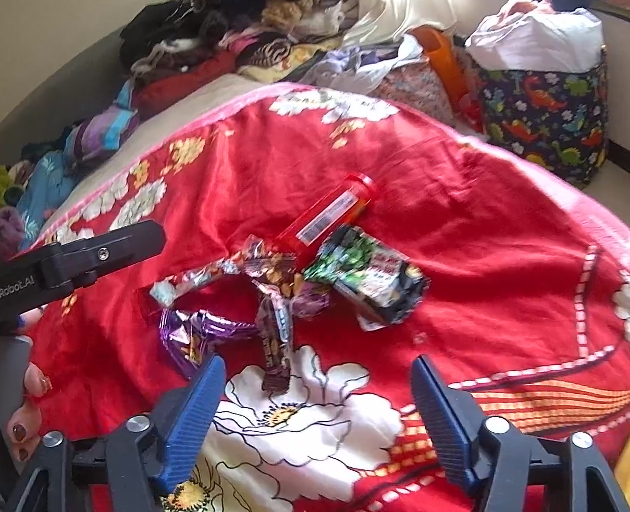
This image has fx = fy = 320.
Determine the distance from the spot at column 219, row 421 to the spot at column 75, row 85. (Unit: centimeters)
The distance separating the spot at column 219, row 421 and the spot at column 75, row 85 is roughly 225.0cm.
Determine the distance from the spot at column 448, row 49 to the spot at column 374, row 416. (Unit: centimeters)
The distance separating the spot at column 448, row 49 and the spot at column 374, row 416 is roughly 157.6cm.
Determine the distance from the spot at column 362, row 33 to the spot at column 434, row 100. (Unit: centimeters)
The distance separating the spot at column 362, row 33 and the spot at column 434, row 100 is roughly 50.5cm.
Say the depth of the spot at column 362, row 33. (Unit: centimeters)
Seen from the camera, the spot at column 362, row 33 lies at a depth of 126.8cm.
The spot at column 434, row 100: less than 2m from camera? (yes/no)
yes
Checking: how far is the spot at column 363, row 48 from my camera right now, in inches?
The spot at column 363, row 48 has a depth from the camera of 46.6in.
